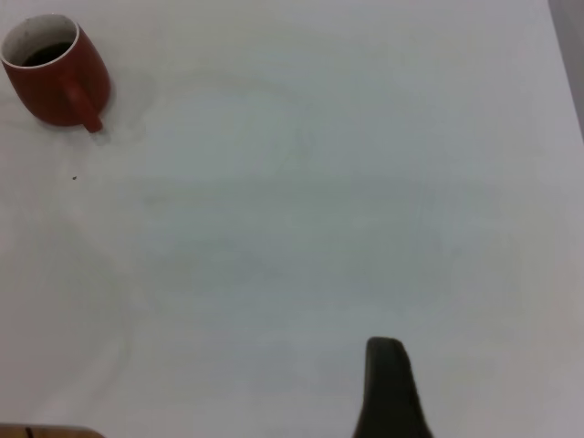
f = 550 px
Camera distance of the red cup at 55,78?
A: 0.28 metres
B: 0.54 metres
B
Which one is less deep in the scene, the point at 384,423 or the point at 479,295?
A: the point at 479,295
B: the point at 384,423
B
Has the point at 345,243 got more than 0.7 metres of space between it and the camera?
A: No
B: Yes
A
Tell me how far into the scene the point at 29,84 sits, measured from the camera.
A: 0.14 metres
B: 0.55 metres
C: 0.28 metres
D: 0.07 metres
B
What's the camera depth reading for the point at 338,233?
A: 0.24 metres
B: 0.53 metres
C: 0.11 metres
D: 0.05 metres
B
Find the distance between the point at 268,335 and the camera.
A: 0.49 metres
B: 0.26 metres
A
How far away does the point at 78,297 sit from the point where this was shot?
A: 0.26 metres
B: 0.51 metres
B
